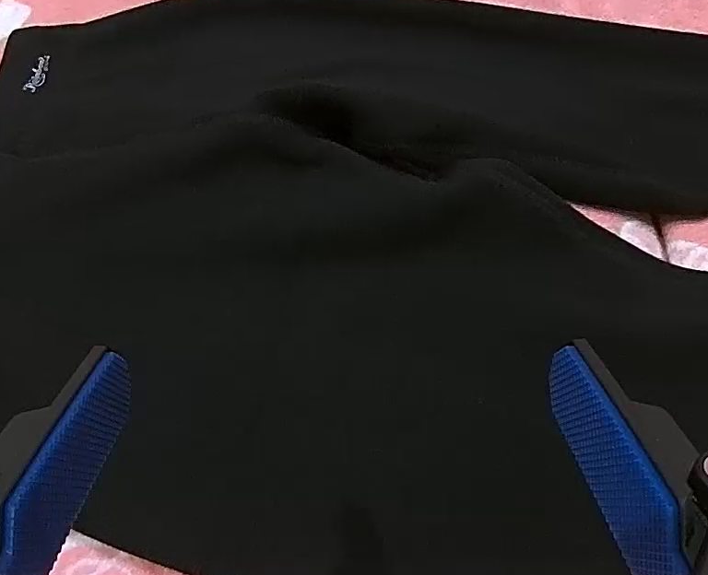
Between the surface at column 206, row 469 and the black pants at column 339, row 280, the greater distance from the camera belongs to the black pants at column 339, row 280.
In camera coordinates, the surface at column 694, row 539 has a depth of 0.063 meters.
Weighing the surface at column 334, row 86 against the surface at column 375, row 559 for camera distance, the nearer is the surface at column 375, row 559.
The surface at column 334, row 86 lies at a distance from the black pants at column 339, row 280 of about 0.097 meters.
